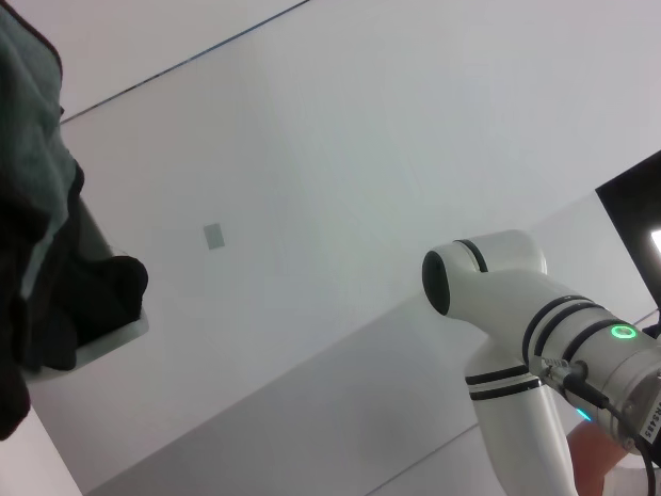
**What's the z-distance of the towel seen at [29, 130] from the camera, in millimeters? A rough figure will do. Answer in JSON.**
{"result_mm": 366}

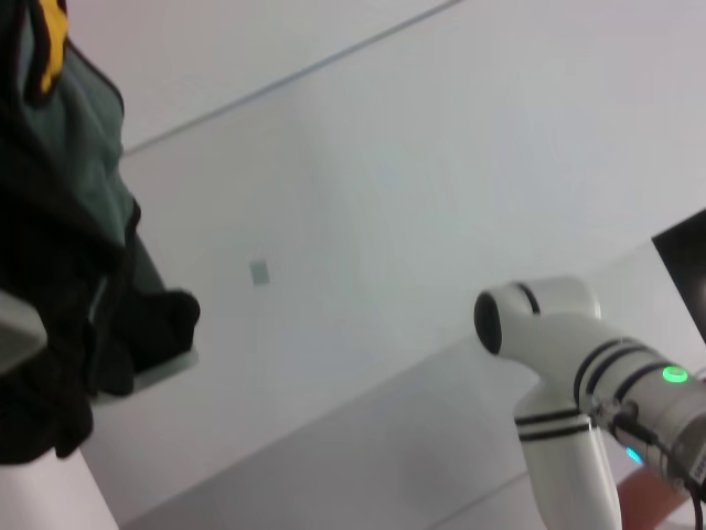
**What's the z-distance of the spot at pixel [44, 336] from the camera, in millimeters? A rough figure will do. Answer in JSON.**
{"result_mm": 178}

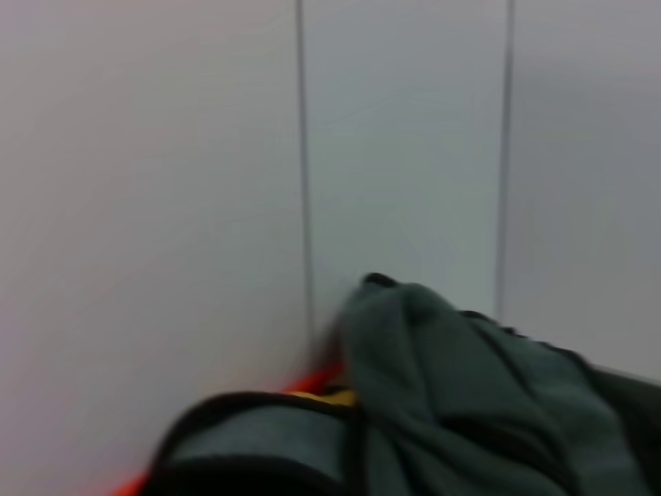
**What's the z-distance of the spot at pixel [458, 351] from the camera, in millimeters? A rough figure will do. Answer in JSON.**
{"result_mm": 411}

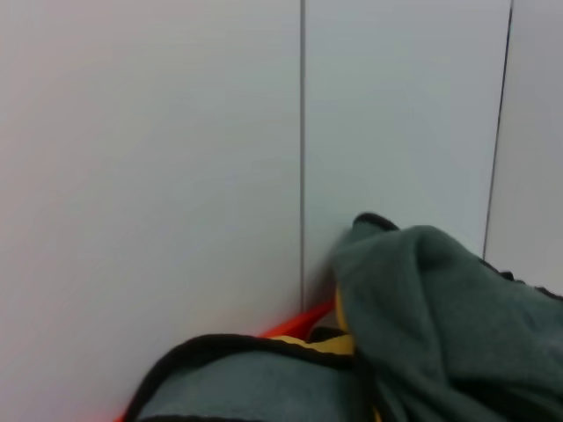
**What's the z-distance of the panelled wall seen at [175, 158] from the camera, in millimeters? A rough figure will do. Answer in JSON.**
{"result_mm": 255}

